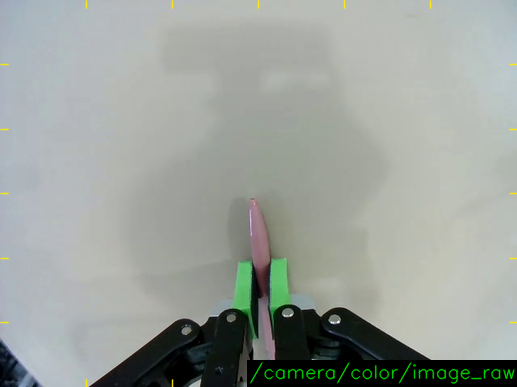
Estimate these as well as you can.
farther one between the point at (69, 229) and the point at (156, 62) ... the point at (69, 229)
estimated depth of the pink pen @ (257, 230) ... 14.6 centimetres
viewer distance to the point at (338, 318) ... 10.0 centimetres
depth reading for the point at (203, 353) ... 9.6 centimetres
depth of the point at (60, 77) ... 12.6 centimetres
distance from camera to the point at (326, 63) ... 12.7 centimetres
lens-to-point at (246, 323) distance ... 10.0 centimetres
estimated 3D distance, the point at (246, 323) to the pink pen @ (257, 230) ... 5.6 centimetres
